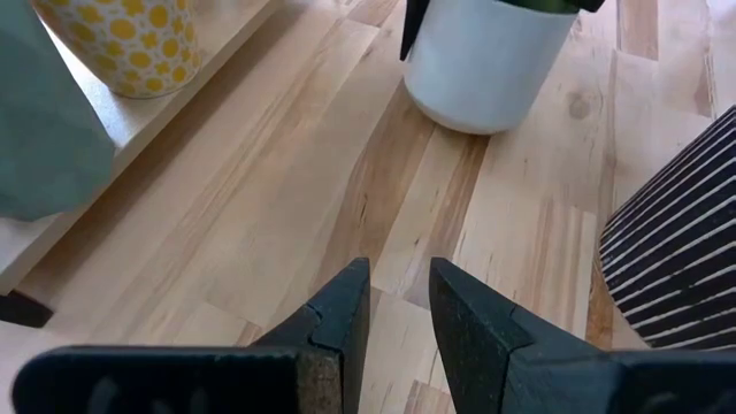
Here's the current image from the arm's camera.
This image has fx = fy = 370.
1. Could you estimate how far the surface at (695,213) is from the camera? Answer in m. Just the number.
0.174
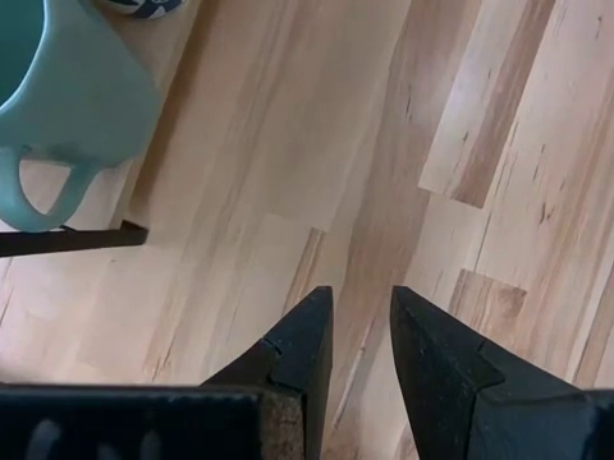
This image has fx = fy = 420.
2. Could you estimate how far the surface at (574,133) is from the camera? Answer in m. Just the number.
0.255
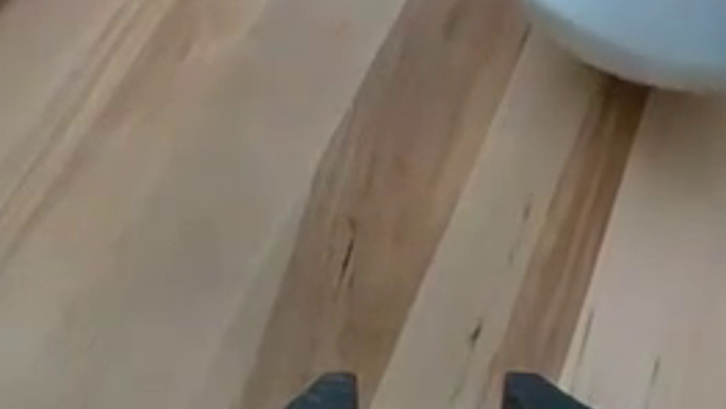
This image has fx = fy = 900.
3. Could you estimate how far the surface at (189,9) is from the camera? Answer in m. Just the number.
0.311
